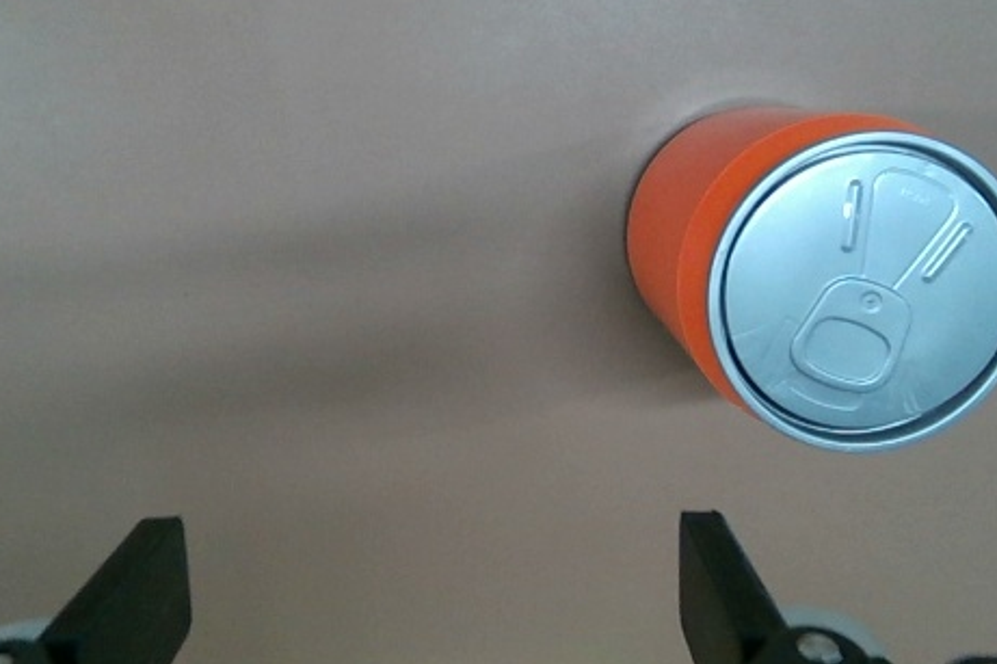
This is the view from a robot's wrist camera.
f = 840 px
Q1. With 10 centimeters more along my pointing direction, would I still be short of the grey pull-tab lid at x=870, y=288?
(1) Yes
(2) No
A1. 1

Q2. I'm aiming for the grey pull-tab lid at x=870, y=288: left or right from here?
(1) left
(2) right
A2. 2

